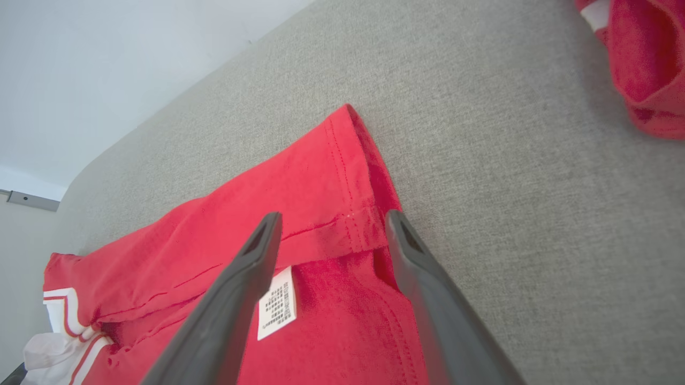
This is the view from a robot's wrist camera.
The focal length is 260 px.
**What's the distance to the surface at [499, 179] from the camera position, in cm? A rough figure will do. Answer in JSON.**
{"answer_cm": 11}

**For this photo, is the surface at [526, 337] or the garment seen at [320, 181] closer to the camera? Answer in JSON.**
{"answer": "surface at [526, 337]"}

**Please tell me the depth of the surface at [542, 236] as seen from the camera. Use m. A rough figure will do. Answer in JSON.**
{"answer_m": 0.10}

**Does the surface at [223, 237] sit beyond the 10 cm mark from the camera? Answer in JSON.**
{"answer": true}

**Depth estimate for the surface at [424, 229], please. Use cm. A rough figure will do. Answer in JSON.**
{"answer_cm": 12}

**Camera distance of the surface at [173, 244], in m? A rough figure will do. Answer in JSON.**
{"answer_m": 0.18}

